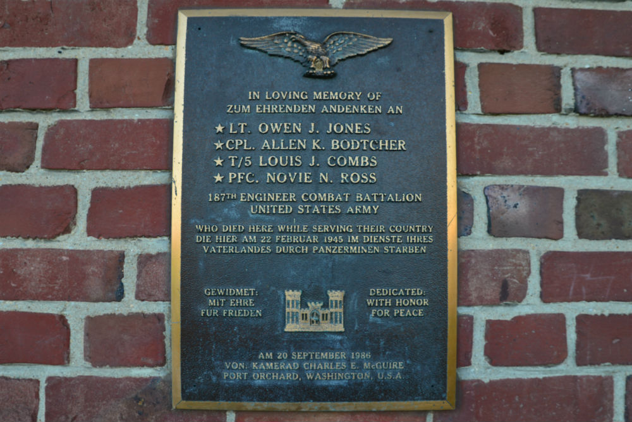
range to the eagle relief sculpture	81.9 centimeters
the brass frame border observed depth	80.6 centimeters
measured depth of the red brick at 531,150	82.7 centimeters
